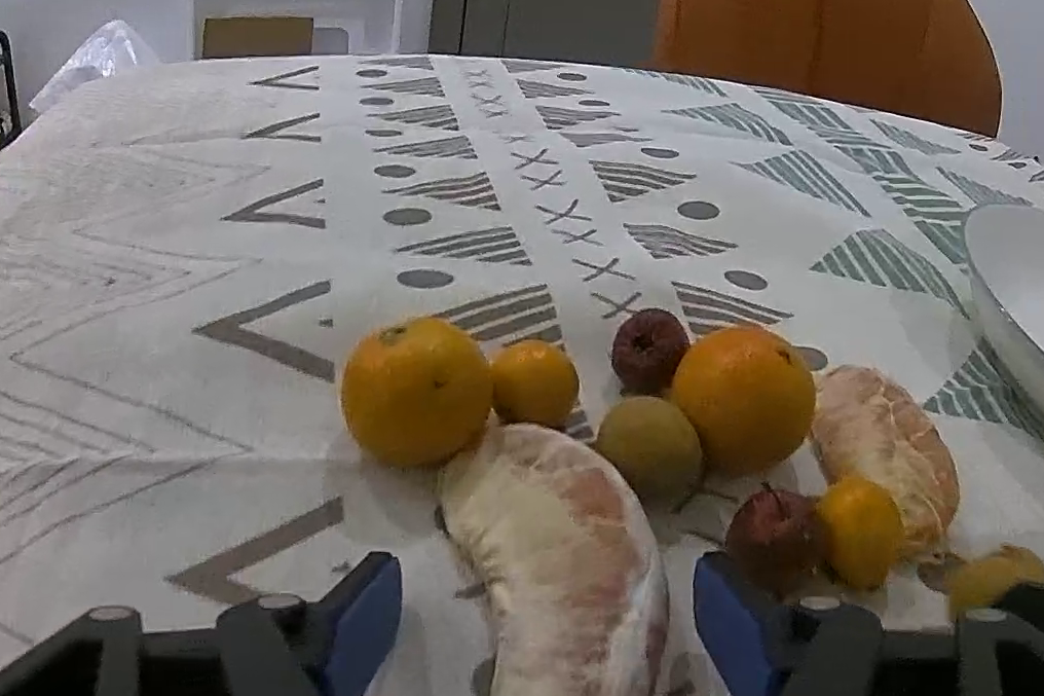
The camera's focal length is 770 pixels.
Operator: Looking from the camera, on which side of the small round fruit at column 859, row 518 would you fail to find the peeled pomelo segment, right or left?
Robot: right
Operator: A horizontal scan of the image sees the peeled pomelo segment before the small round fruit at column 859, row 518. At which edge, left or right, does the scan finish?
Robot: right
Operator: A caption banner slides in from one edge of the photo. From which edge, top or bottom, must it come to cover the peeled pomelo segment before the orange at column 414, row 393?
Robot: bottom
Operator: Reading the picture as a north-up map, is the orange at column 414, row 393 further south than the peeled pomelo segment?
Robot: no
